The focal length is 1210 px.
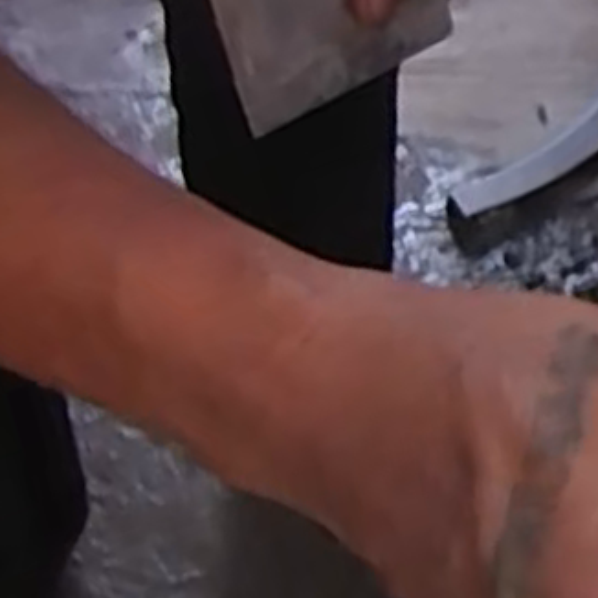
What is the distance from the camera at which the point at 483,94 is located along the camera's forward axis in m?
1.243

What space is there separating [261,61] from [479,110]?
79.5cm

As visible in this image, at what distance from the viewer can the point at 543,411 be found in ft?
0.664

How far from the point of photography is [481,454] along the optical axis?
20.1cm

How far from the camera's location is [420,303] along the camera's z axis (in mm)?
227

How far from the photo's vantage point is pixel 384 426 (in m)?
0.218

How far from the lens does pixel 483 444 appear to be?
0.201 metres

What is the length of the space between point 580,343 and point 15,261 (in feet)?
0.382

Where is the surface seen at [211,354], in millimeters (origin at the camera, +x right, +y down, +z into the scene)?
(-17, 11, 235)

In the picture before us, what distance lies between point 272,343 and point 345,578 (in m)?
0.710

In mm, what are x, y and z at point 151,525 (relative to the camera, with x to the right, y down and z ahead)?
(-118, 181, 951)

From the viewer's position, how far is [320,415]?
0.228m

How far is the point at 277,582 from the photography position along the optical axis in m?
0.913

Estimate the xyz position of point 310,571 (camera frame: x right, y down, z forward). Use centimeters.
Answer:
(0.9, 20.9, 91.4)

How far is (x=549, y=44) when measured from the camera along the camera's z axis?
1286 millimetres
